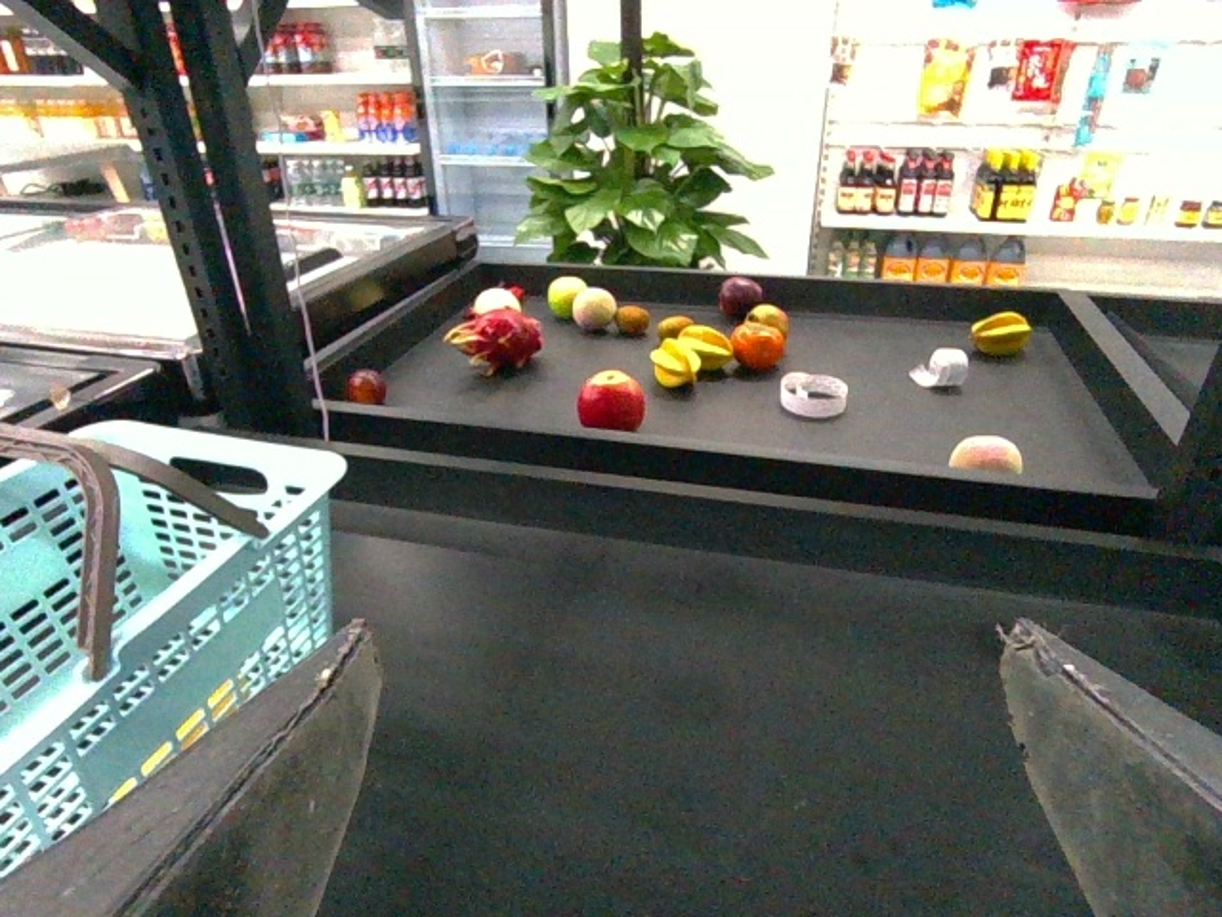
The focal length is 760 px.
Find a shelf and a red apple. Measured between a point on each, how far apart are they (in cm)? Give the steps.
Shelf: pixel (862, 428), depth ≈ 108.6 cm
Red apple: pixel (611, 398), depth ≈ 105.9 cm
Difference in the image plane ≈ 36.0 cm
Depth difference = 108.6 - 105.9 = 2.7 cm
Distance = √(difference in the image plane² + depth difference²) = √(36.0² + 2.7²) = 36.1 cm
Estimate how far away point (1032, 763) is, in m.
0.09
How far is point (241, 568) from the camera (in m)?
0.49
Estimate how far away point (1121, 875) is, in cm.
7.9
